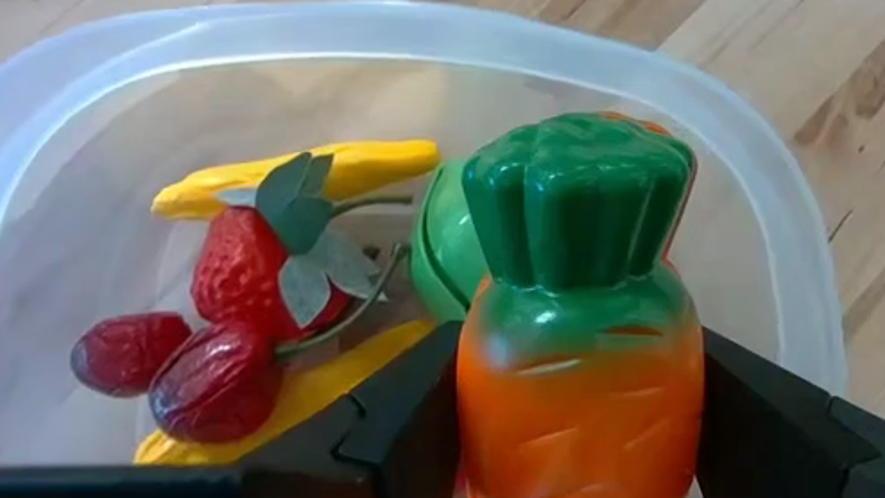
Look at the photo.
Find the left/right offset of the orange carrot located at (575, 378) relative to the tips of the gripper.
Left: 4 millimeters.
